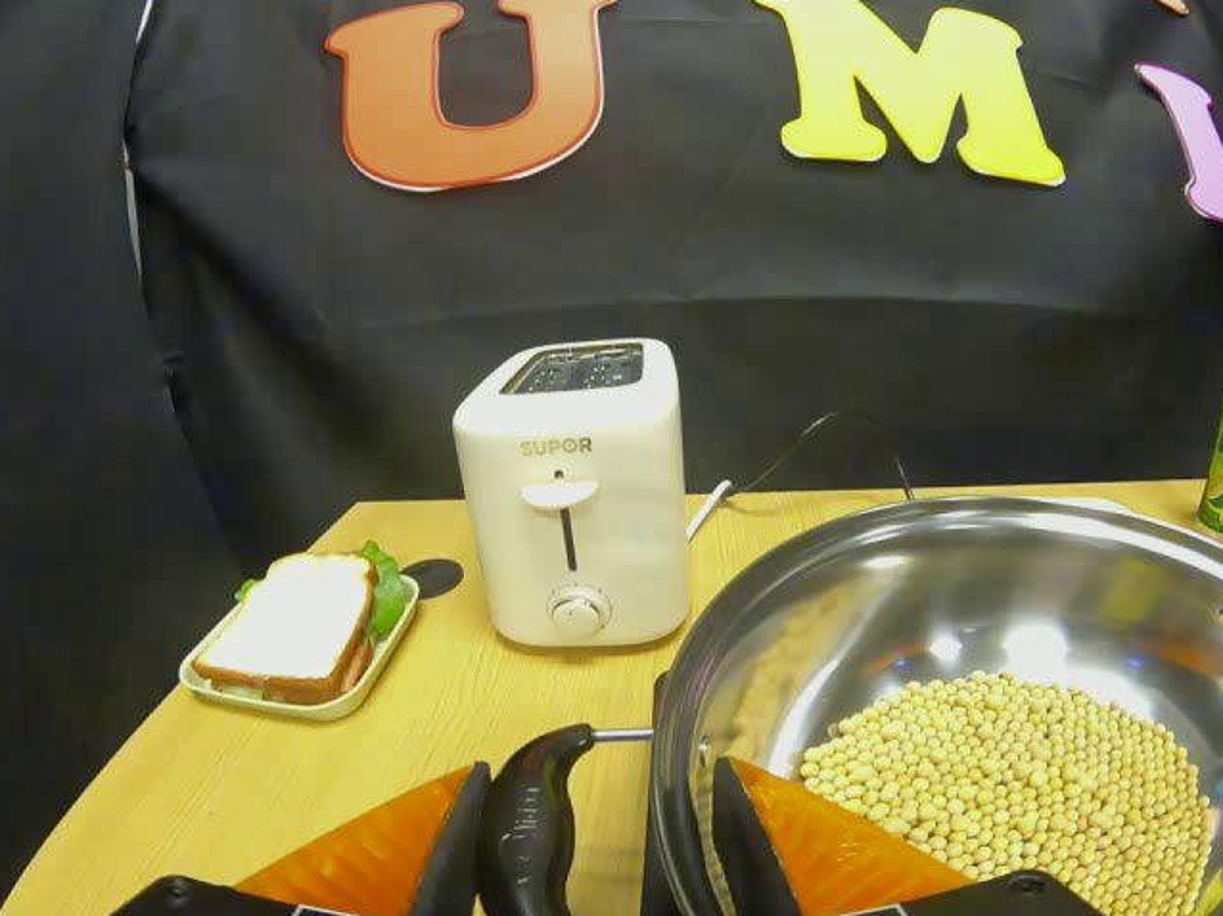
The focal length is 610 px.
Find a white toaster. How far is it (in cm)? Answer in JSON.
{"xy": [568, 430], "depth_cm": 32.7}
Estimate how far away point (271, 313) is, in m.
0.597
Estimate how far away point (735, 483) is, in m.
0.683
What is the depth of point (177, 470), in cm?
59.8
